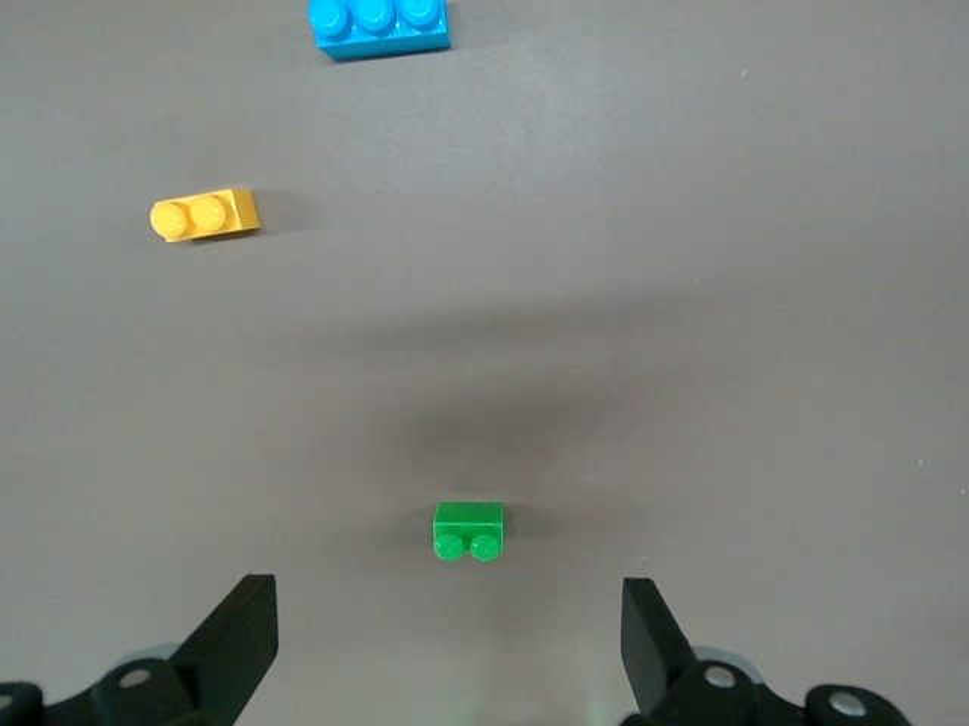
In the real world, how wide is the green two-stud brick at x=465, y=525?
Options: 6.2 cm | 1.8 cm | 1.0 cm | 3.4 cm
6.2 cm

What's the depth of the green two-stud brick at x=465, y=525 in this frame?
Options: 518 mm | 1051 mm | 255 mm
518 mm

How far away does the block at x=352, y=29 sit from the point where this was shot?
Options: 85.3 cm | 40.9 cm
40.9 cm

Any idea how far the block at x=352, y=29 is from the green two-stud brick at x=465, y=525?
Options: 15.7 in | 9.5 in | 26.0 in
15.7 in

